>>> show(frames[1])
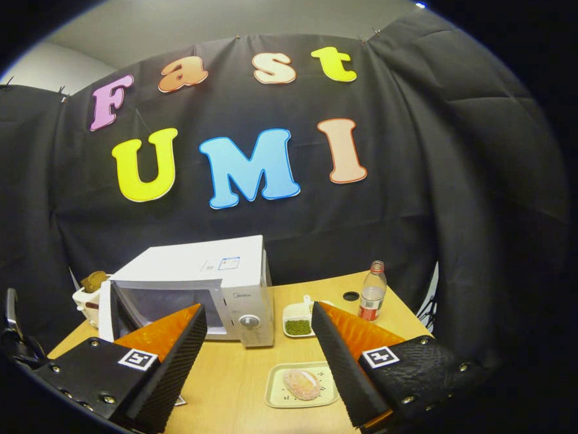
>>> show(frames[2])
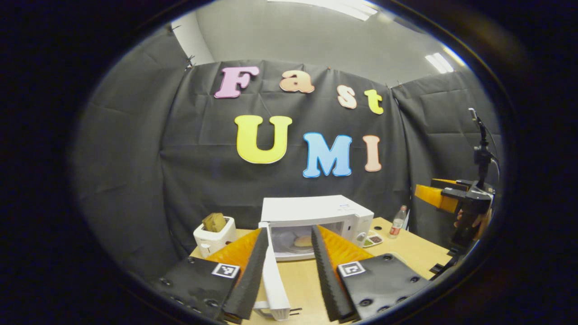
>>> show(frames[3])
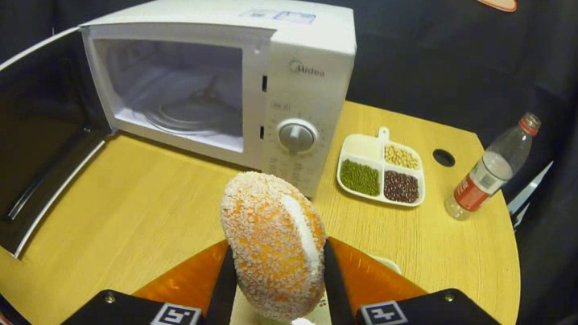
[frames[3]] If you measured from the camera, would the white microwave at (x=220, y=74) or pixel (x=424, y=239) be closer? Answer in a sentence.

Of the two, the white microwave at (x=220, y=74) and pixel (x=424, y=239), the one nearest the camera is pixel (x=424, y=239).

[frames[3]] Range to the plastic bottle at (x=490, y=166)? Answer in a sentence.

Relative to the camera, the plastic bottle at (x=490, y=166) sits at a depth of 282 millimetres.

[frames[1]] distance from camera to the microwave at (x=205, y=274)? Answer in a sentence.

The distance between the lens and the microwave at (x=205, y=274) is 400 millimetres.

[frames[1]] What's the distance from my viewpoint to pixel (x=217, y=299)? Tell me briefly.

The distance between the lens and pixel (x=217, y=299) is 393 millimetres.

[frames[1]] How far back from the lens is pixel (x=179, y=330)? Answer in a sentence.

The estimated depth of pixel (x=179, y=330) from the camera is 93 millimetres.

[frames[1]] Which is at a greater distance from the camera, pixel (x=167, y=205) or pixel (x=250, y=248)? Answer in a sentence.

Between pixel (x=167, y=205) and pixel (x=250, y=248), the greater distance from the camera belongs to pixel (x=167, y=205).

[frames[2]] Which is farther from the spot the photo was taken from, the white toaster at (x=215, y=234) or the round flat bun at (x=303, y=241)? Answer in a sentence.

Looking at the white toaster at (x=215, y=234) and the round flat bun at (x=303, y=241), the one further back is the round flat bun.

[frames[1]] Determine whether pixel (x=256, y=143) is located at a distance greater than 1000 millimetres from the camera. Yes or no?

No

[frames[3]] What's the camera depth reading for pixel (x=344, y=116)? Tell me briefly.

In camera coordinates, pixel (x=344, y=116) has a depth of 538 millimetres.

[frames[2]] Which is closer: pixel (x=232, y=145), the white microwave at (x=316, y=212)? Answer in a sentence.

Out of pixel (x=232, y=145) and the white microwave at (x=316, y=212), closest to the camera is the white microwave at (x=316, y=212).

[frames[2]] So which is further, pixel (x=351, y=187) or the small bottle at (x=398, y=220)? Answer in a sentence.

Measured from the camera, the farther of pixel (x=351, y=187) and the small bottle at (x=398, y=220) is pixel (x=351, y=187).

